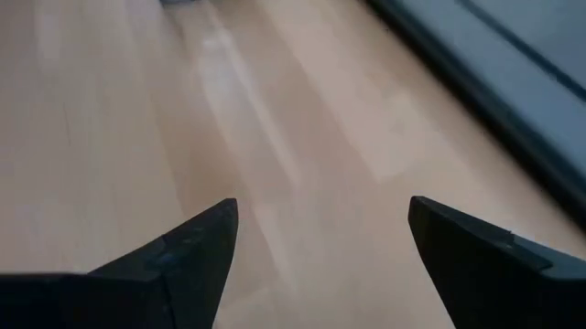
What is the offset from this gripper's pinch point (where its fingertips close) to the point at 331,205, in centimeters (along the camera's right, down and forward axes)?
(1.9, 1.2, 11.4)

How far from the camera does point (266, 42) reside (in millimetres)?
310

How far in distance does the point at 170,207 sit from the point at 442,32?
0.983ft

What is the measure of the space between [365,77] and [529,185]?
0.518 feet

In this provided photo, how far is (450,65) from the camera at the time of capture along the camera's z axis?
0.884 feet

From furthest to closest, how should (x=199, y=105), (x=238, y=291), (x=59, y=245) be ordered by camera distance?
(x=199, y=105) → (x=59, y=245) → (x=238, y=291)

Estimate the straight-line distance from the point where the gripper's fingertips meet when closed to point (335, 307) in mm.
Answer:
112

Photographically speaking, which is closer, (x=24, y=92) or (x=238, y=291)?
(x=238, y=291)

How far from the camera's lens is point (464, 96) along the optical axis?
0.853 feet

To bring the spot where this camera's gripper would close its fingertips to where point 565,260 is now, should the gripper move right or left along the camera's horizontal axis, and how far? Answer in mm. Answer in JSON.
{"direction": "right", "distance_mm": 50}

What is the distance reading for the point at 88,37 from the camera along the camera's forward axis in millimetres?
329

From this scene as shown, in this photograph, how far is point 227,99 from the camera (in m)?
0.28

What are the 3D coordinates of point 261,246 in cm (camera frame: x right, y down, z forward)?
(-2.2, 5.8, 21.2)

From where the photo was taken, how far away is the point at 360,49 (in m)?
0.30

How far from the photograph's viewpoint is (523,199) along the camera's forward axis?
218mm

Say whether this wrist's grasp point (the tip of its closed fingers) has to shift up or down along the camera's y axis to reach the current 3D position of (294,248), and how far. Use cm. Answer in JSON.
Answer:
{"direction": "down", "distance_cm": 4.1}

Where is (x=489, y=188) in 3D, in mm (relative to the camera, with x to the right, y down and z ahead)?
(148, 19, 223)

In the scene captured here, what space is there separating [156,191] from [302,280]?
133 mm

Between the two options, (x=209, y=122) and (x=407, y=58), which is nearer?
(x=209, y=122)

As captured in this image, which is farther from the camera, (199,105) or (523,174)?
(199,105)

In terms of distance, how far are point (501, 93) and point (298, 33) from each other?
19.8cm

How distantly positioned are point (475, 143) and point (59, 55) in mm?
418

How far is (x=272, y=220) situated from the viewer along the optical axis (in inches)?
8.67

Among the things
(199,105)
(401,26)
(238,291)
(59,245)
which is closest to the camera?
(238,291)

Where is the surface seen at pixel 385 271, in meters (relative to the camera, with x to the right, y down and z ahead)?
(0.062, 0.072, 0.200)

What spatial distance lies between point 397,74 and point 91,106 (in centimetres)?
29.1

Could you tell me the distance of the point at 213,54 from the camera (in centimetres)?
30.6
